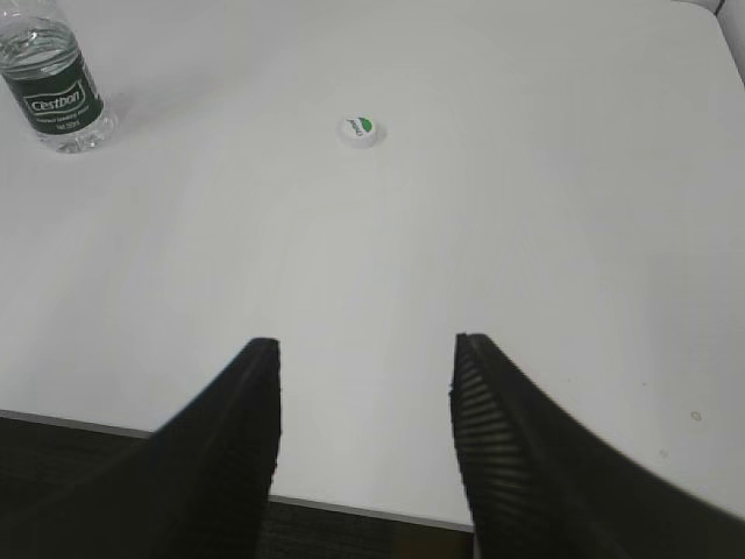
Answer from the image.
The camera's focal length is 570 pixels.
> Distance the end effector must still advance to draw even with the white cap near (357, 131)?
395 mm along the approach axis.
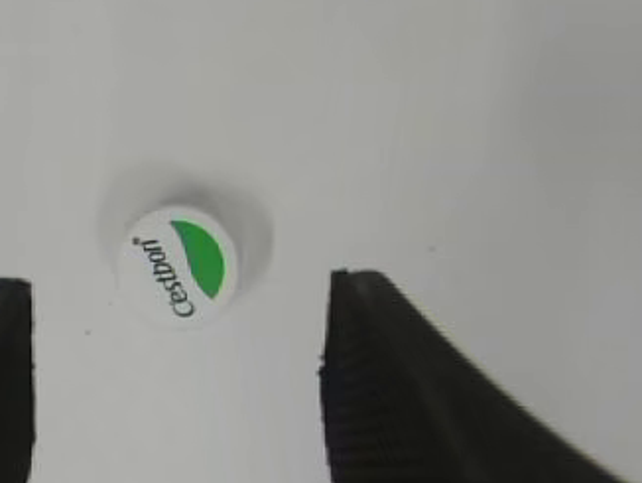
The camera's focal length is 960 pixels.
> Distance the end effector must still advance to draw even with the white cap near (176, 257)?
91 mm along the approach axis.
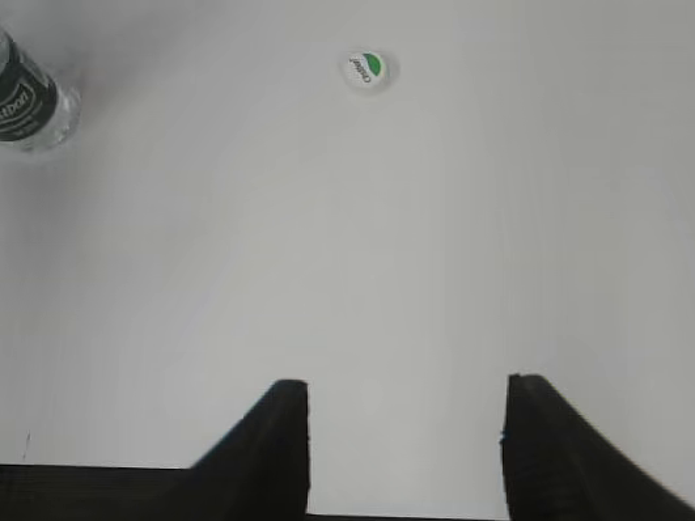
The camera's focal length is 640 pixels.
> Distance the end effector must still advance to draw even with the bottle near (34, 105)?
337 mm along the approach axis.
